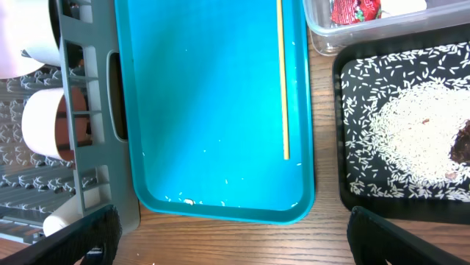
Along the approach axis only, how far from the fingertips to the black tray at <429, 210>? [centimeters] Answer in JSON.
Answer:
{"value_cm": 13.3}
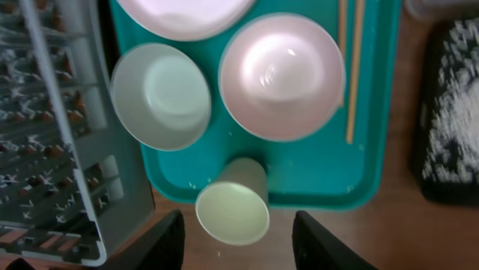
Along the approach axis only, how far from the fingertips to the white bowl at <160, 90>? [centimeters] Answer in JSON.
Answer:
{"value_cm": 23.5}
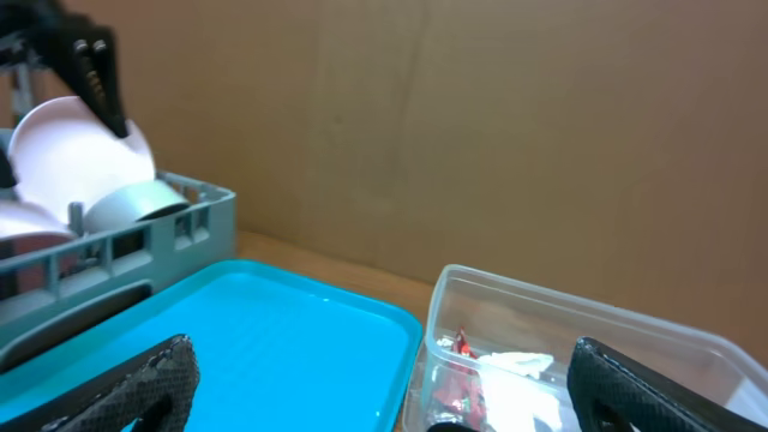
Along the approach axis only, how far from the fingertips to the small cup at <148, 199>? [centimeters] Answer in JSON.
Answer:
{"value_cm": 33.6}
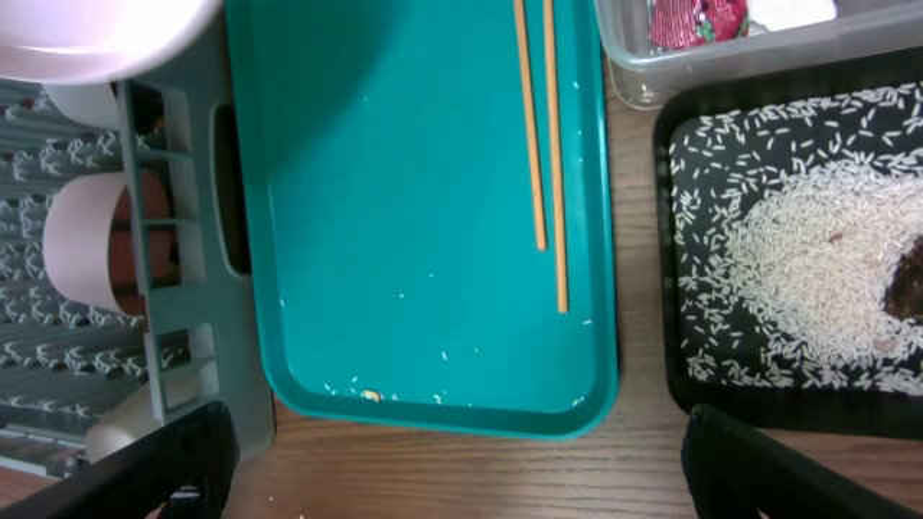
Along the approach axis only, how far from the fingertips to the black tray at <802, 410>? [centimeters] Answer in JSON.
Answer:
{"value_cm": 13.8}
